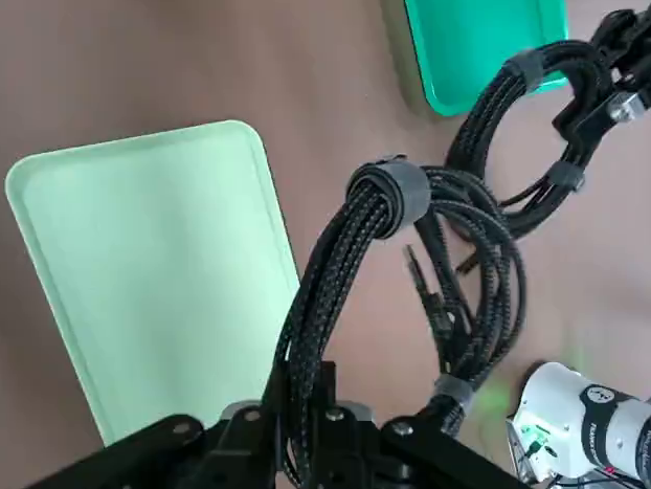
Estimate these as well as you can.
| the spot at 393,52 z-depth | 0.56m |
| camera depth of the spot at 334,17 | 0.52m |
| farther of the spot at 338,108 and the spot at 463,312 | The spot at 338,108 |
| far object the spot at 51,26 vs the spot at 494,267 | The spot at 51,26 |
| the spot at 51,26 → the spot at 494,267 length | 0.47m |
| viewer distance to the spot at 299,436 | 0.14m |
